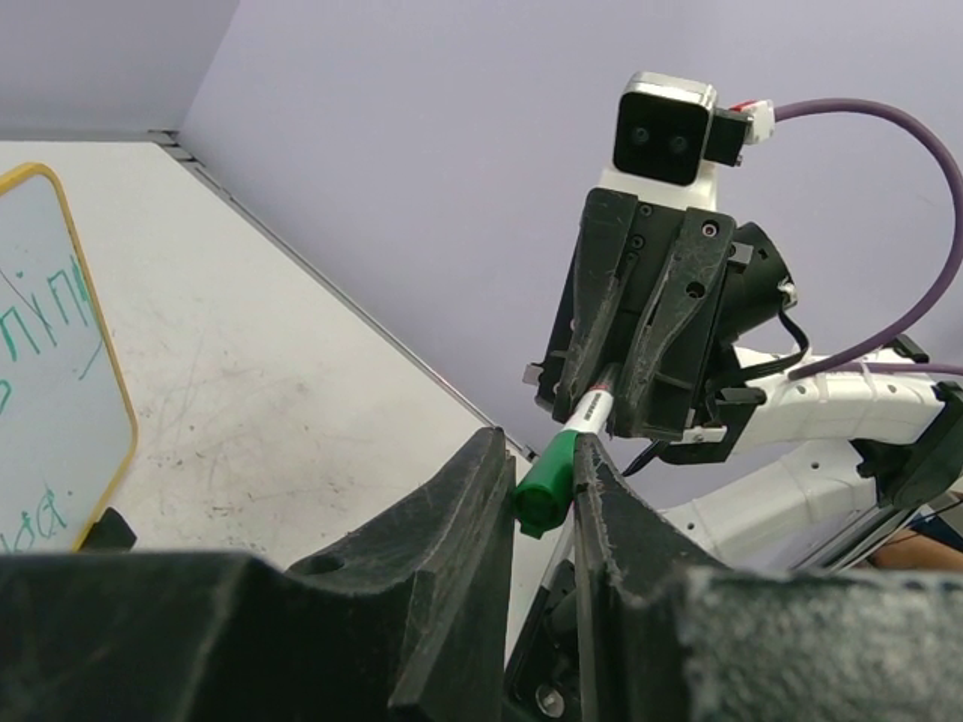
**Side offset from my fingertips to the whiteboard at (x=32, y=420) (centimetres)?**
Left 28.5 cm.

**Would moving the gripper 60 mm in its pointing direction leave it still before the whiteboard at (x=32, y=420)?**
Yes.

